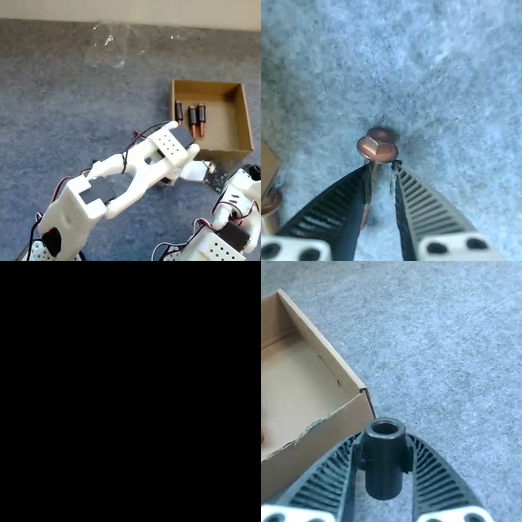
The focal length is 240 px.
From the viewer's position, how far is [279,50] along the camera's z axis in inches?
4.09

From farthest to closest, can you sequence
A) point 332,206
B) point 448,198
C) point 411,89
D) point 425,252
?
point 448,198
point 411,89
point 332,206
point 425,252

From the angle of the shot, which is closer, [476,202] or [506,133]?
[506,133]

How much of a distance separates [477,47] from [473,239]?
0.08m

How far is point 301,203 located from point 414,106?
0.09m

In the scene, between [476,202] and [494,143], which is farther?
[476,202]

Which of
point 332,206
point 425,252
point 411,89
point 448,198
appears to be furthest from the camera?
point 448,198

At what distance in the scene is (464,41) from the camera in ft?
0.35

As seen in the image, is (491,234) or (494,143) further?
(491,234)

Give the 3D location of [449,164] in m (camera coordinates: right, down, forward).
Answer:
(0.032, 0.019, 0.138)

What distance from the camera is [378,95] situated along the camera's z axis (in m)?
0.12

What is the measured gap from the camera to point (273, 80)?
4.33 inches

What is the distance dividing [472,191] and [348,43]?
0.11 meters

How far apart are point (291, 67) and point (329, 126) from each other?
0.03 m

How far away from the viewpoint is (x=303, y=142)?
12.6 centimetres

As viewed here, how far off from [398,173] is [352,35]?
0.07 metres

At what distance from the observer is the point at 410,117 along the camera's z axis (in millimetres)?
123

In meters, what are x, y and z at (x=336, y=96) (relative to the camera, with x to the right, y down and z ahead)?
(-0.026, -0.016, 0.115)

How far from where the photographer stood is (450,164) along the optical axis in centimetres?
13.9

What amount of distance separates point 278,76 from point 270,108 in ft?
0.06

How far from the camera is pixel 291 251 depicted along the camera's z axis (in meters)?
0.07

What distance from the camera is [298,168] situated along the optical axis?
0.13 m

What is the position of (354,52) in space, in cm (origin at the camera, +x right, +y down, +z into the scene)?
(-1.6, -3.4, 10.7)
